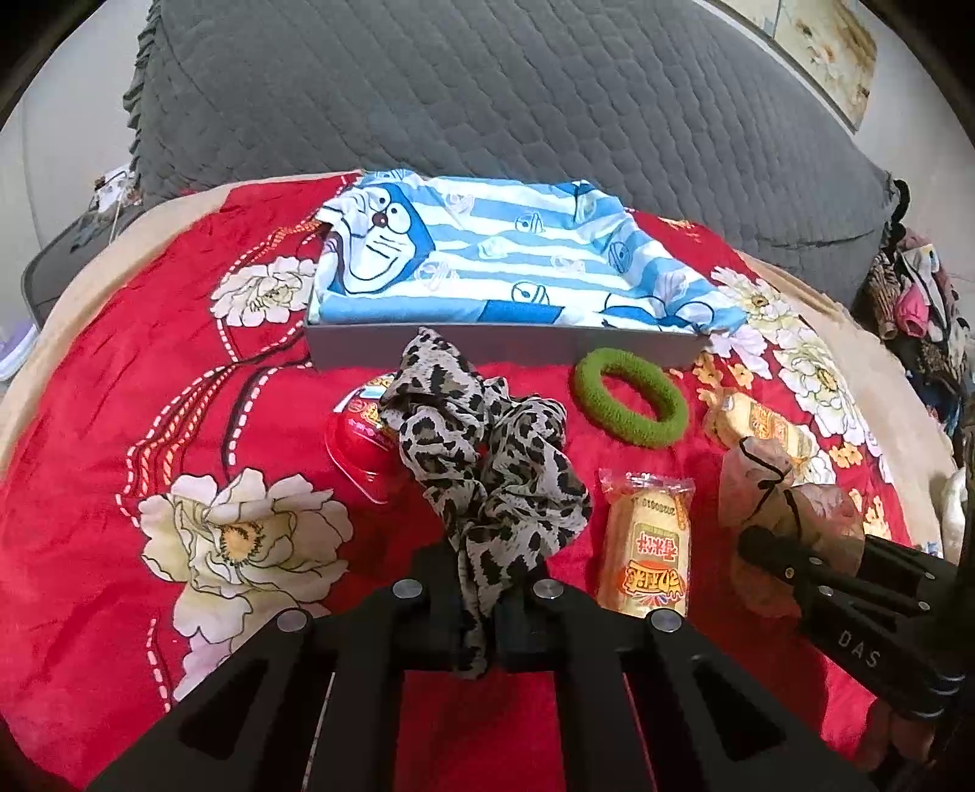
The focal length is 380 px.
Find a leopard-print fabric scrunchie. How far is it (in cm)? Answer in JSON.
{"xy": [509, 507], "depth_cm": 9.0}
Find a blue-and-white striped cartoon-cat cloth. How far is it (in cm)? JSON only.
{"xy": [414, 248], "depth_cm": 33.2}
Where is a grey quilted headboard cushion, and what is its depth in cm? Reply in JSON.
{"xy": [465, 108], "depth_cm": 45.8}
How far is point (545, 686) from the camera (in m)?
0.13
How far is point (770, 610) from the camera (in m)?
0.13
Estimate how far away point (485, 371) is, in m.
0.24
